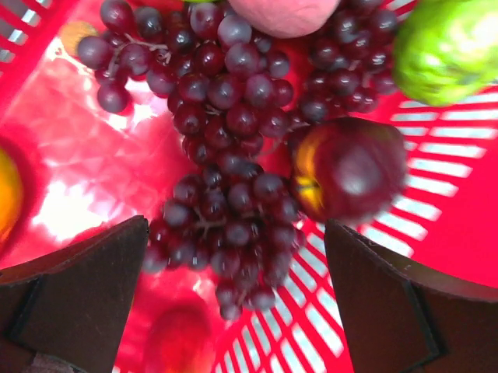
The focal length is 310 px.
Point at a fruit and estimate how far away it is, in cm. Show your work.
Position in the image: (350, 162)
Edge pixels: (294, 168), (405, 172)
Span in the image = √((405 - 294)² + (172 - 168)²) = 111 px
True span ≈ 7.1 cm
Distance = focal length · true span / span in the image = 310 · 7.1 / 111 = 19.8 cm
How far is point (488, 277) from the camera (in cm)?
15.0
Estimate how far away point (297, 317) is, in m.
0.23
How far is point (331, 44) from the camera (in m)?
0.21
